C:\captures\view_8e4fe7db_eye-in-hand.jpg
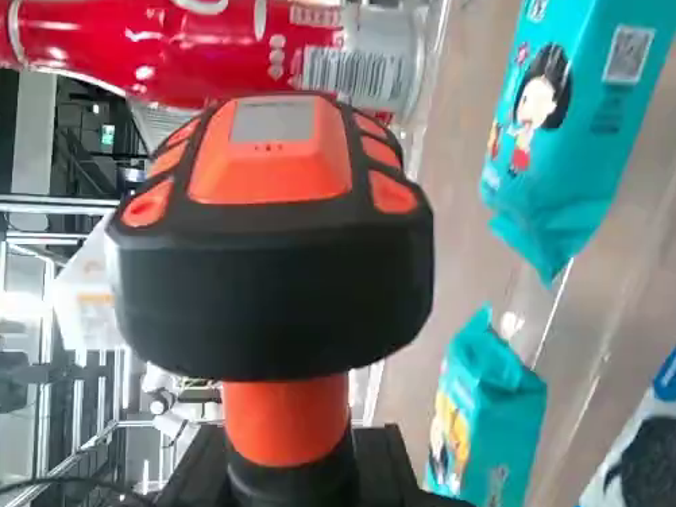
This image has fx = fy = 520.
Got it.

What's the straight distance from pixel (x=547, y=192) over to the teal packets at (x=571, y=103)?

1.2in

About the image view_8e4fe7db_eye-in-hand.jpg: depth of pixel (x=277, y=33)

8.6in

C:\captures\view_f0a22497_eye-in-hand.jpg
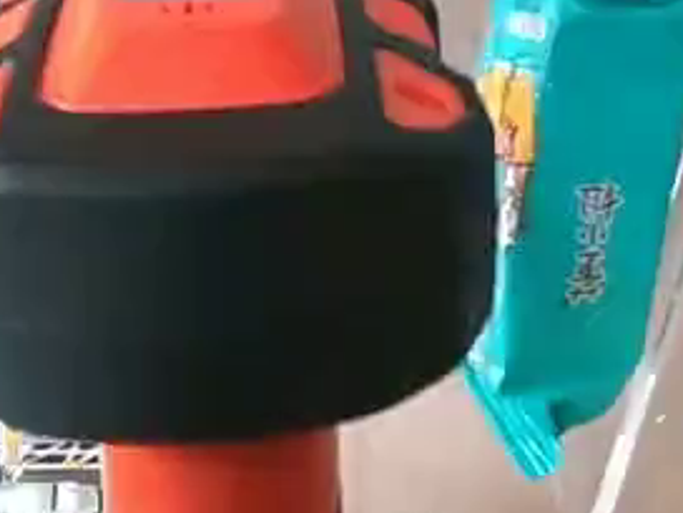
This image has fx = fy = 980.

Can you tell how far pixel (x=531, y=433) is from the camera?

8.4in

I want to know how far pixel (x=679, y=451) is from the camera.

14.5in

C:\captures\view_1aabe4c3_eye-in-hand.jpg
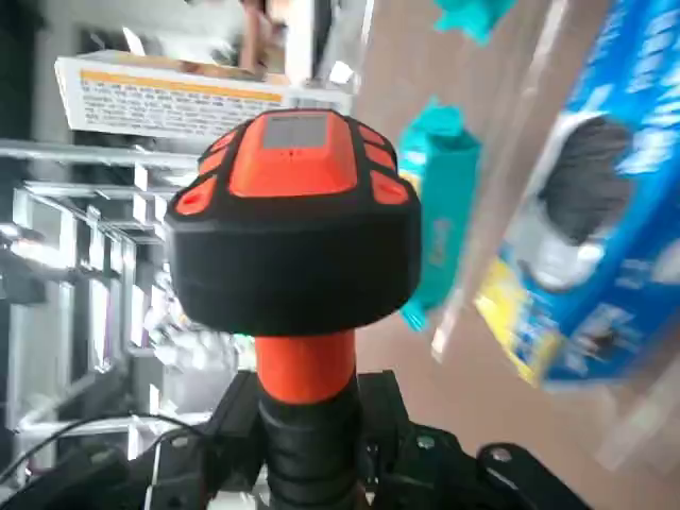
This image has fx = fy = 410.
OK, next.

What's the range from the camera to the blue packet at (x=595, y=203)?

6.2in

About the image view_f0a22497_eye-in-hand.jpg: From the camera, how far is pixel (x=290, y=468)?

4.0in

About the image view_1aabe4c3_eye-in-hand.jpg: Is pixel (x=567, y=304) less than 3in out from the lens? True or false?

false

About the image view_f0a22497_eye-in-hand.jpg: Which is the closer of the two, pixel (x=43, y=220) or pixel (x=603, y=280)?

pixel (x=43, y=220)

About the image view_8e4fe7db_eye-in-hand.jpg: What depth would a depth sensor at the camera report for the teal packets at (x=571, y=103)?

6.7in

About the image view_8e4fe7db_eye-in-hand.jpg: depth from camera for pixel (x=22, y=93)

192.9in

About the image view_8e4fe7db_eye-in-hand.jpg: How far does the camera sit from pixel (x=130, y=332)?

3.2in

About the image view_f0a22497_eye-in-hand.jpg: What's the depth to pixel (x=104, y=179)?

2.9in

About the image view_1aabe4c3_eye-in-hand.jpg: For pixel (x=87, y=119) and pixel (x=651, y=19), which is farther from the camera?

pixel (x=87, y=119)

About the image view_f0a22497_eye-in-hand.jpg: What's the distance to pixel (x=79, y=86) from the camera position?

3.4in

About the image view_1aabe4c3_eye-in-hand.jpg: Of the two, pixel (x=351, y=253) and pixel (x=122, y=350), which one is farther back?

pixel (x=122, y=350)

